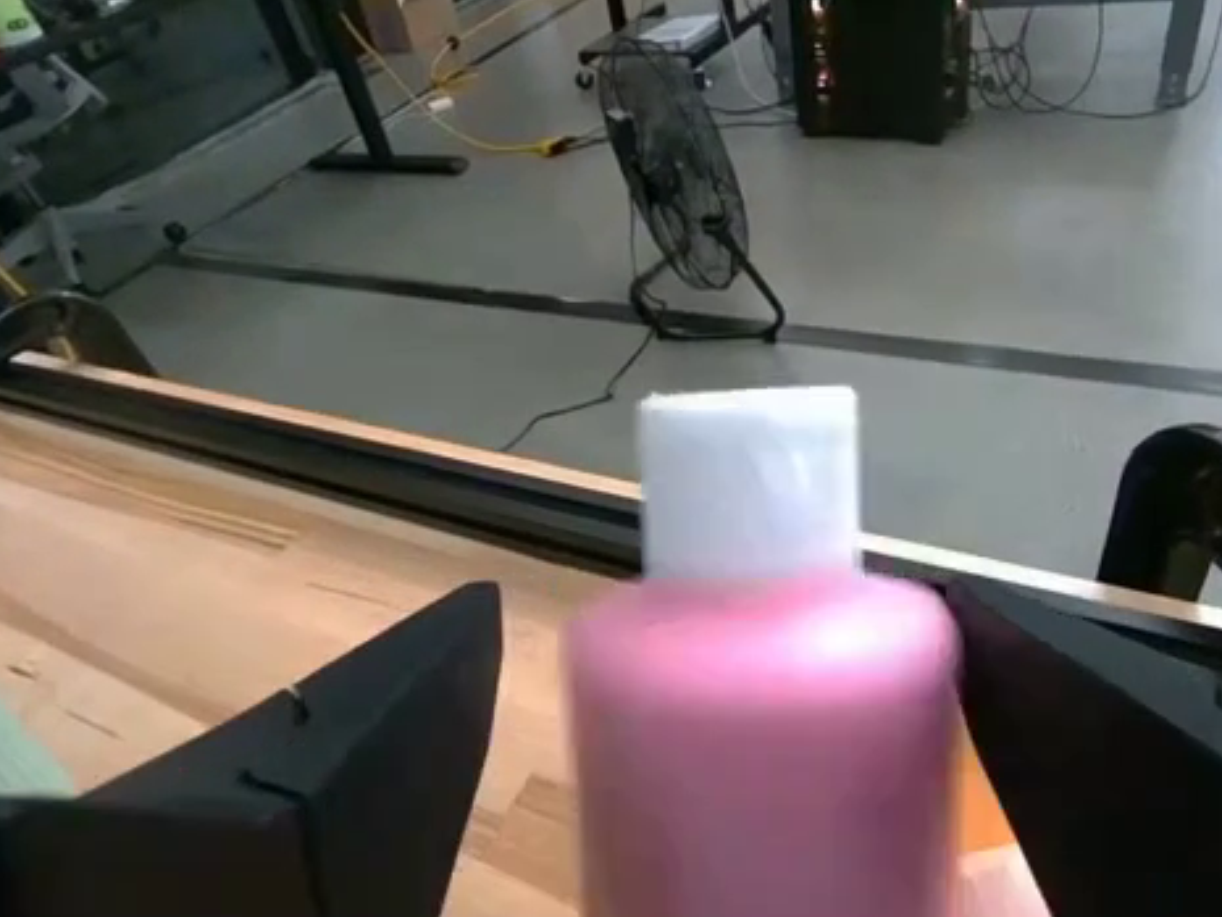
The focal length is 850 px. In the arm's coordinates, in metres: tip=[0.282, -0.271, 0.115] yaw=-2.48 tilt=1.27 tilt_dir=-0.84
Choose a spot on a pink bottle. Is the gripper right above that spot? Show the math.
Pink bottle: pixel (760, 676)
Going straight down, the gripper lands at: (741, 604)
Gap right in the picture ≈ 0.003 m
Gap up in the picture ≈ -0.024 m
Picture right, in the arm's axes = (cos(yaw), sin(yaw)) = (cos(-2.48), sin(-2.48)) = (-0.789, -0.614)
Picture up, in the arm's axes = (-sin(yaw), cos(yaw)) = (0.614, -0.789)
Move = gap right × picture right + gap up × picture up = 0.003 × (-0.789, -0.614) + (-0.024) × (0.614, -0.789) = (-0.017, 0.017) m
Target = tip + move = (0.282, -0.271) + (-0.017, 0.017) = (0.265, -0.254) m
Length of the move = √((-0.017)² + 0.017²) = 0.024 m
Lined up (within 0.02 m)? 0.024 ≥ 0.02, so no
